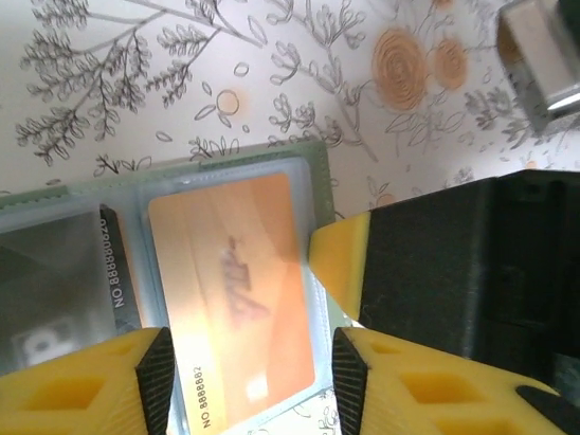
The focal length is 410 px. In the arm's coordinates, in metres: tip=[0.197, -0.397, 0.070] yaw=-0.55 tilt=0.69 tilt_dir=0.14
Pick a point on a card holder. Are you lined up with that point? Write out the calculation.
Card holder: at (252, 167)
Going straight down, the gripper lands at: (166, 294)
Gap right in the image ≈ 0.035 m
Gap up in the image ≈ 0.043 m
Image right, in the arm's axes = (cos(yaw), sin(yaw)) = (cos(-0.55), sin(-0.55)) = (0.853, -0.523)
Image up, in the arm's axes = (-sin(yaw), cos(yaw)) = (0.523, 0.853)
Move = gap right × image right + gap up × image up = 0.035 × (0.853, -0.523) + 0.043 × (0.523, 0.853) = (0.052, 0.018) m
Target = tip + move = (0.197, -0.397) + (0.052, 0.018) = (0.249, -0.379) m
Length of the move = √(0.052² + 0.018²) = 0.055 m
Lined up (within 0.02 m)? 0.055 ≥ 0.02, so no
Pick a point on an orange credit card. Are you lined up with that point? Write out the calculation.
Orange credit card: at (232, 295)
Going straight down, the gripper lands at: (166, 294)
Gap right in the image ≈ 0.025 m
Gap up in the image ≈ -0.005 m
Image right, in the arm's axes = (cos(yaw), sin(yaw)) = (cos(-0.55), sin(-0.55)) = (0.853, -0.523)
Image up, in the arm's axes = (-sin(yaw), cos(yaw)) = (0.523, 0.853)
Move = gap right × image right + gap up × image up = 0.025 × (0.853, -0.523) + (-0.005) × (0.523, 0.853) = (0.019, -0.017) m
Target = tip + move = (0.197, -0.397) + (0.019, -0.017) = (0.216, -0.414) m
Length of the move = √(0.019² + (-0.017)²) = 0.025 m
Lined up (within 0.02 m)? 0.025 ≥ 0.02, so no
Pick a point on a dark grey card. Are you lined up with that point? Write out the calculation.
Dark grey card: at (3, 306)
Going straight down, the gripper lands at: (166, 294)
Gap right in the image ≈ -0.047 m
Gap up in the image ≈ 0.004 m
Image right, in the arm's axes = (cos(yaw), sin(yaw)) = (cos(-0.55), sin(-0.55)) = (0.853, -0.523)
Image up, in the arm's axes = (-sin(yaw), cos(yaw)) = (0.523, 0.853)
Move = gap right × image right + gap up × image up = -0.047 × (0.853, -0.523) + 0.004 × (0.523, 0.853) = (-0.038, 0.028) m
Target = tip + move = (0.197, -0.397) + (-0.038, 0.028) = (0.159, -0.369) m
Length of the move = √((-0.038)² + 0.028²) = 0.047 m
Lined up (within 0.02 m)? 0.047 ≥ 0.02, so no
